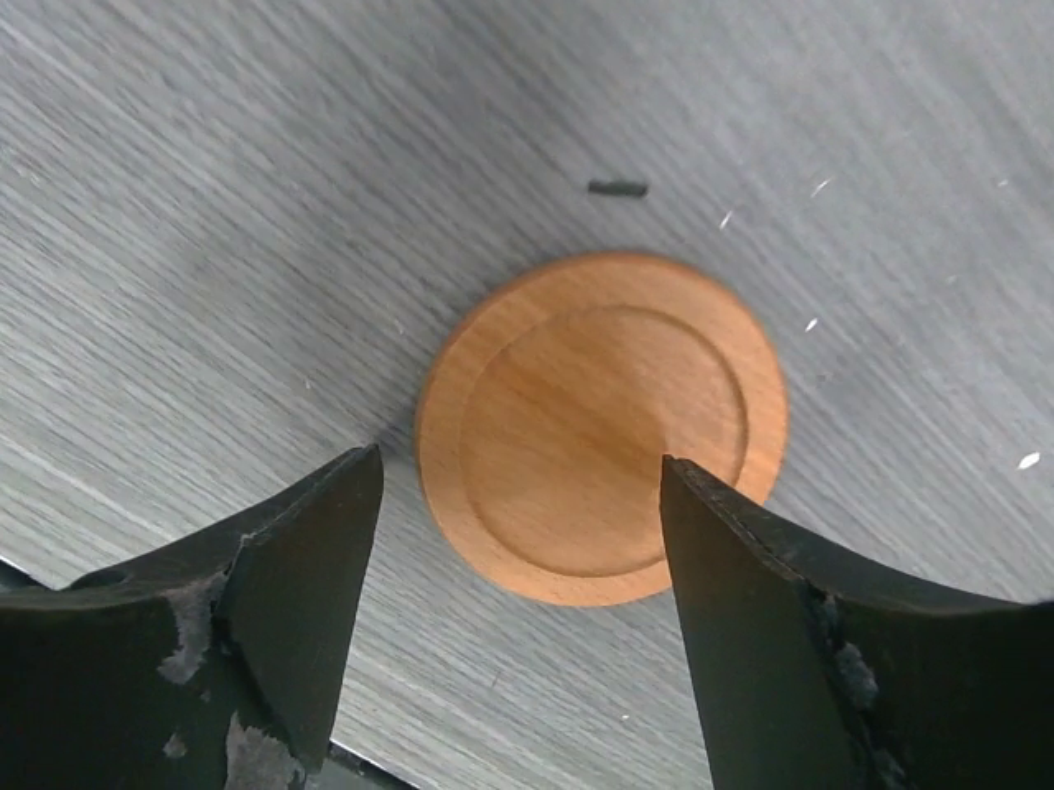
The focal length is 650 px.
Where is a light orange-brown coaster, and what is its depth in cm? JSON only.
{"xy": [610, 361], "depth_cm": 14.9}
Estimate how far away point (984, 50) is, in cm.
13.9
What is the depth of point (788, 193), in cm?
14.5
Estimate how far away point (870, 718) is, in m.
0.061
